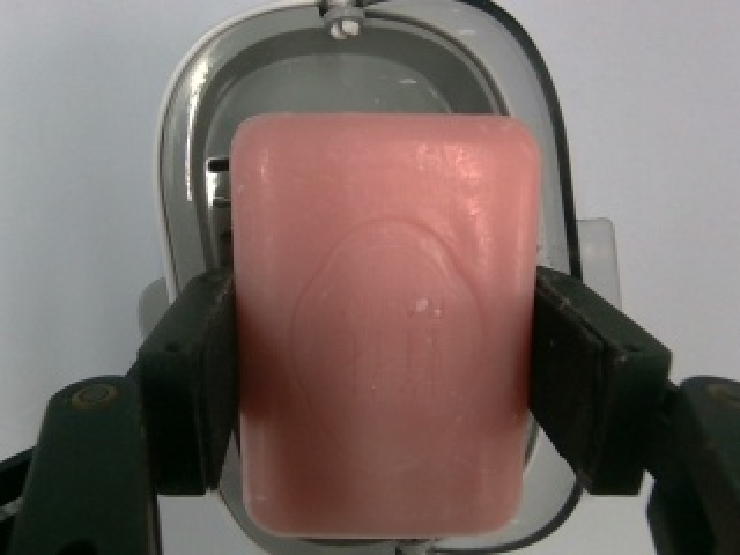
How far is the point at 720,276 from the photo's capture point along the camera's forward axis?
17.7 centimetres

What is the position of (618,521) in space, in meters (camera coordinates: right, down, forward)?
(0.084, 0.083, 0.176)

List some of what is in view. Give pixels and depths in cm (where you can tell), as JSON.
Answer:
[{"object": "pink soap", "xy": [382, 336], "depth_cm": 7.5}, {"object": "oval dish", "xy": [186, 149]}]

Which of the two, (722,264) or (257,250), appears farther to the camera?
(722,264)

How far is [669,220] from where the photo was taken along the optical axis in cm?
17.4

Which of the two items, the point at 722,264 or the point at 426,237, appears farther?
the point at 722,264

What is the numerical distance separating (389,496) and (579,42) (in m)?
0.154

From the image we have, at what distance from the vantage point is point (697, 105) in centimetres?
17.3

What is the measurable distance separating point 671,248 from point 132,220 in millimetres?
175

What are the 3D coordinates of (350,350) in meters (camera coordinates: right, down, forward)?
(-0.003, 0.011, 0.076)

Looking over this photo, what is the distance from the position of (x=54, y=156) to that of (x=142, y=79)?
35 mm

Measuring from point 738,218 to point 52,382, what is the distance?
0.230 metres

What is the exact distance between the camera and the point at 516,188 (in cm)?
7.6

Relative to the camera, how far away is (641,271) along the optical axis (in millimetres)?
173

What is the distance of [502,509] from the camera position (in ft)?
0.271

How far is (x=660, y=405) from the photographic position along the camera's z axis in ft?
0.224

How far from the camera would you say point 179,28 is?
5.81 inches
